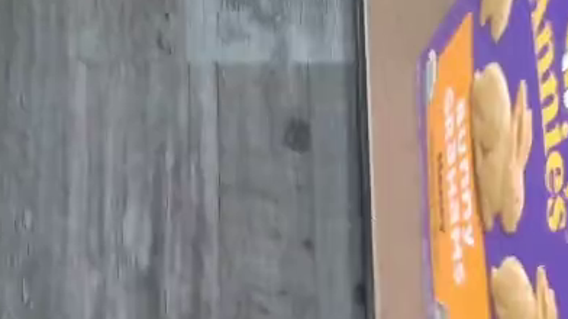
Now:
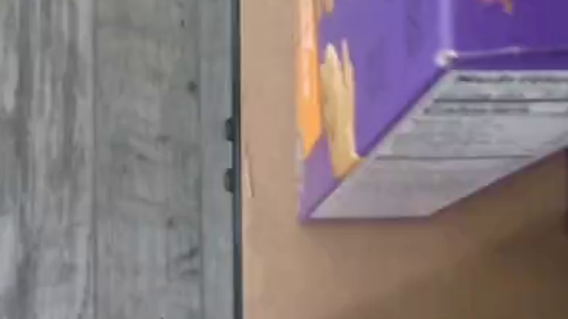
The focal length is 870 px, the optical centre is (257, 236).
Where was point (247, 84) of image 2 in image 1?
[379, 256]
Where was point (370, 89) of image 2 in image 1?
out of view
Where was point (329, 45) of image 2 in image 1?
[510, 258]
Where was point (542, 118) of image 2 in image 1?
out of view
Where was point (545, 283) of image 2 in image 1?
out of view
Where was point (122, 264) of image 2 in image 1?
out of view
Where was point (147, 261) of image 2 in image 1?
out of view
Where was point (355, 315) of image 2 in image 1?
out of view
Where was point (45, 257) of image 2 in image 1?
out of view
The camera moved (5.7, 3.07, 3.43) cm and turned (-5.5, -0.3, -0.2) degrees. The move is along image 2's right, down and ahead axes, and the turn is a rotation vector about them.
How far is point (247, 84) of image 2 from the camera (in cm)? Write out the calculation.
Match in image 1: (379, 256)
Lens distortion: small
Without the rotation = (379, 256) rotated by (5.5, 0.3, 0.2) degrees = (384, 173)
Parallax in x = 384 - 247 = 137 px
Pixels from centre = 384 - 257 = 127 px
Depth = (focal length × move right - pixels from centre × move ahead) / parallax = (870 × 5.7 - 127 × 3.43) / 137 = (4959 - 435.61) / 137 = 4523.39 / 137 = 33.0 cm
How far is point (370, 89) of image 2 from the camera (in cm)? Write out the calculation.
Match in image 1: out of view, so can't triangulate
Depth ≈ 17.4 cm
